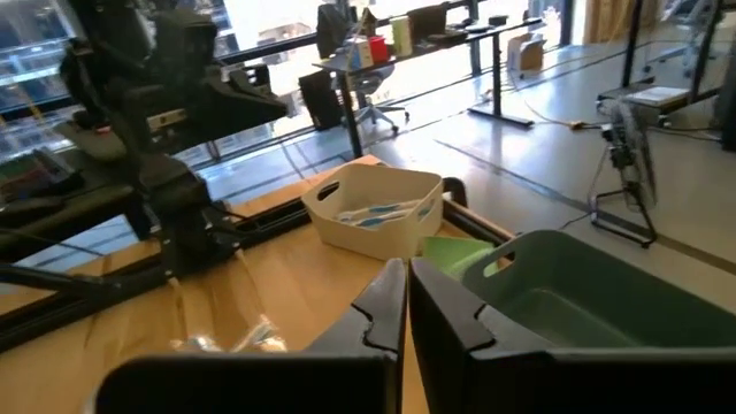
**Question:** From the camera, how far is the spot at pixel x=451, y=67?
**Answer:** Approximately 4.23 m.

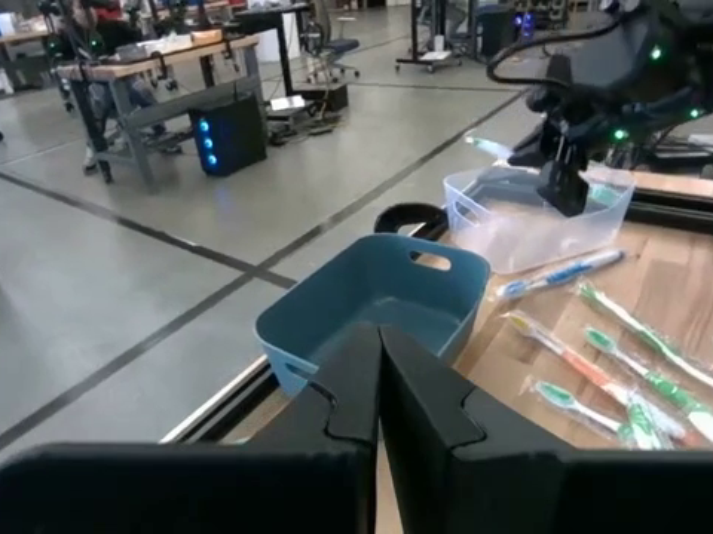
**Question:** From the camera, how far is the spot at pixel x=266, y=392?
**Answer:** Approximately 0.44 m.

